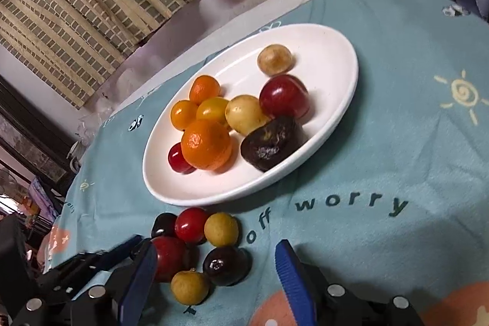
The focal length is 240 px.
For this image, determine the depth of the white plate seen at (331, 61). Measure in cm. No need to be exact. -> About 18 centimeters
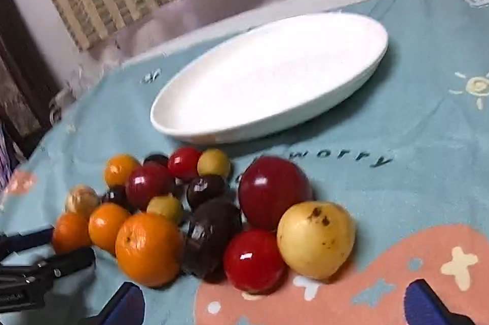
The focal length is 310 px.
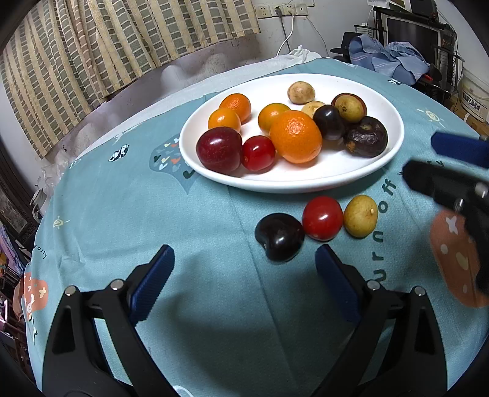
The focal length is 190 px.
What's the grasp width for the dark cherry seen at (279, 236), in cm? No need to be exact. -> About 3 centimeters
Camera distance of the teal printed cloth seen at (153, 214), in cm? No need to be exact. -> About 17 centimeters
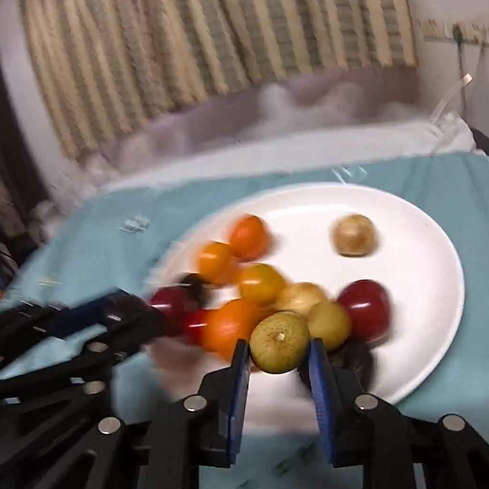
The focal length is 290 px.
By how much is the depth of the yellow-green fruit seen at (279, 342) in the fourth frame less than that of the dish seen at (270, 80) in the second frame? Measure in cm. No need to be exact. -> 21 centimeters
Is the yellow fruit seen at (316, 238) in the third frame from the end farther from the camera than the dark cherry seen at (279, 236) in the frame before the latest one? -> Yes
